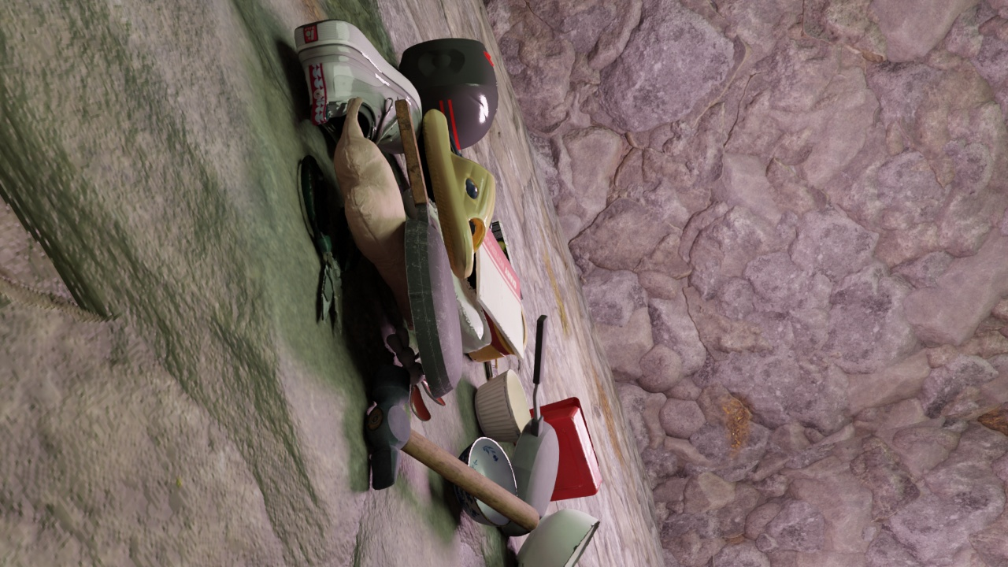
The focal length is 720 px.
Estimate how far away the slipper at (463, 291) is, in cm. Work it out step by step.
Edge pixels: (409, 190), (475, 351)
True size across the view ≈ 24.1 cm
Size in the image = √((475 - 409)² + (351 - 190)²) = 174 px
Depth = focal length · true size / size in the image = 720 · 24.1 / 174 = 99.7 cm
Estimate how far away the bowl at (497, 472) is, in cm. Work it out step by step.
Edge pixels: (485, 436), (485, 525)
True size across the view ≈ 11.3 cm
Size in the image = 525 - 436 = 89 px
Depth = focal length · true size / size in the image = 720 · 11.3 / 89 = 91.4 cm
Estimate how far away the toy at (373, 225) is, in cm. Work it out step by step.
Edge pixels: (356, 97), (411, 326)
True size across the view ≈ 27.9 cm
Size in the image = √((411 - 356)² + (326 - 97)²) = 236 px
Depth = focal length · true size / size in the image = 720 · 27.9 / 236 = 85.1 cm
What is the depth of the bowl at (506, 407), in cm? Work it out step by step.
Edge pixels: (508, 369), (508, 443)
True size across the view ≈ 11.5 cm
Size in the image = 443 - 369 = 74 px
Depth = focal length · true size / size in the image = 720 · 11.5 / 74 = 111.9 cm
